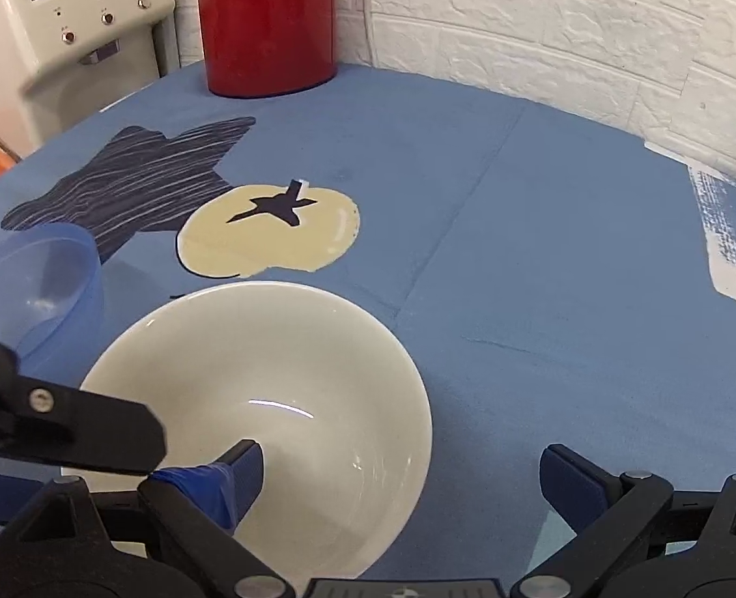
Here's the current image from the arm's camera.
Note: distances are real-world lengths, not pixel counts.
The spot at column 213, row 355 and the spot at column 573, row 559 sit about 4.9 in from each other.
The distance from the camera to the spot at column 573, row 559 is 2.3 in.
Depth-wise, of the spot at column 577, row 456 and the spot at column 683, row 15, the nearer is the spot at column 577, row 456.
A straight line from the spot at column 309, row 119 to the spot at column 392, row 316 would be 9.2 in long.
